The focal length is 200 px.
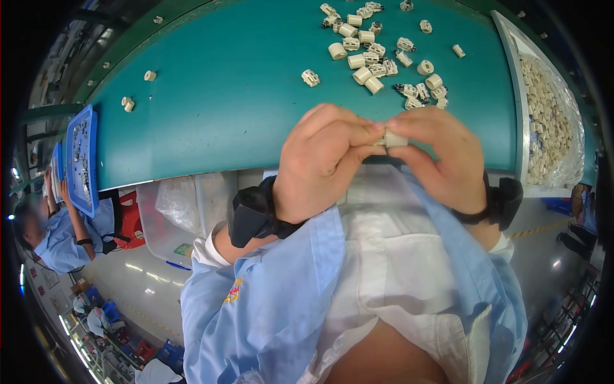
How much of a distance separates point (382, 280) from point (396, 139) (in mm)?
121

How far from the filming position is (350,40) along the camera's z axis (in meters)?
0.191

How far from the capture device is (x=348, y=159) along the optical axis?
16.1 cm

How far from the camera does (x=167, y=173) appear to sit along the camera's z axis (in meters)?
0.283

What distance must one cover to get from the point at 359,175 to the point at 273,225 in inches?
6.66

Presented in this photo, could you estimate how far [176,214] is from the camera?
2.420 ft

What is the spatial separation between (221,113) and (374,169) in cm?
25.0

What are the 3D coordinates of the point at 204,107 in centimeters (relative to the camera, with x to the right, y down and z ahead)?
(-16.2, -14.3, 24.4)

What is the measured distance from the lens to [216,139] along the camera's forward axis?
258 mm

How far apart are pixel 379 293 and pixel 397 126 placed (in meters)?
0.141

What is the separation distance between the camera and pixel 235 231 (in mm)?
183

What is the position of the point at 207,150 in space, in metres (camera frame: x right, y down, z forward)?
(-0.158, -0.078, 0.264)

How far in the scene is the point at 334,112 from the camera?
0.135 m

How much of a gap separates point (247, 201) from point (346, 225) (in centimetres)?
9.4

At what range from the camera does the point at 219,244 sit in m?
0.255

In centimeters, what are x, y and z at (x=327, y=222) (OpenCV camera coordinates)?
(1.6, 2.0, 17.9)

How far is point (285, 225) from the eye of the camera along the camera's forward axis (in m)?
0.206
